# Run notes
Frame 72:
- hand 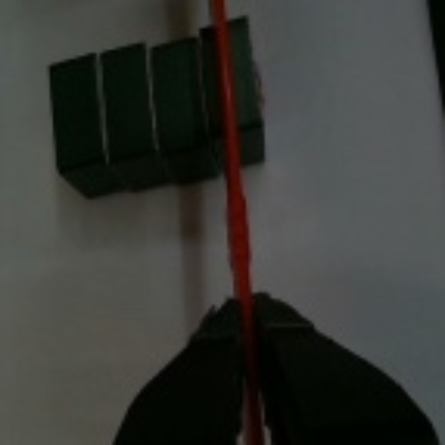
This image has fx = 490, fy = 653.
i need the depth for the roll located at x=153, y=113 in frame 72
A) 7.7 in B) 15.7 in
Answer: A
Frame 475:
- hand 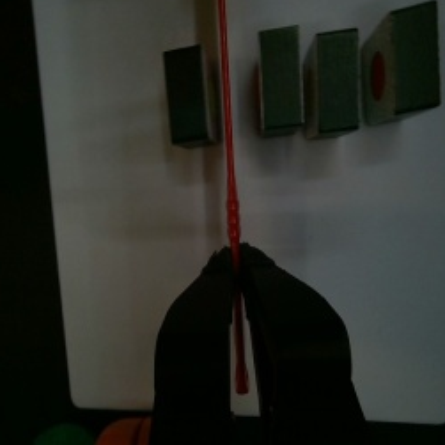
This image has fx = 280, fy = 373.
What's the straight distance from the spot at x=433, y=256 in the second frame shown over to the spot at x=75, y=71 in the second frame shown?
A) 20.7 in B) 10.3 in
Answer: B
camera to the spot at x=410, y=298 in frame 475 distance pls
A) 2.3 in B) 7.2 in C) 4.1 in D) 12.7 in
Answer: B
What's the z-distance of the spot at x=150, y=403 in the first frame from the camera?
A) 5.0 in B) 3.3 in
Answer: B
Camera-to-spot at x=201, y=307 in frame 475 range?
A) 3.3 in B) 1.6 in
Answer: A
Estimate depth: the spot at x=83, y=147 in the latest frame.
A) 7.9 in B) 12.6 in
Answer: A
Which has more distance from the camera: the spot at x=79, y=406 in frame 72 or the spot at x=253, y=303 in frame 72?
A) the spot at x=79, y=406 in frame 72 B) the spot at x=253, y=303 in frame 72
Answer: A
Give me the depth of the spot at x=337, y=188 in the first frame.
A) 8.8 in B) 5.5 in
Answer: A
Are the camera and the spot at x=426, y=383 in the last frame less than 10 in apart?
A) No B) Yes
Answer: B
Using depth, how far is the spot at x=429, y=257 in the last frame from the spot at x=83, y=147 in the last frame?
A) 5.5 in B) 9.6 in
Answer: B
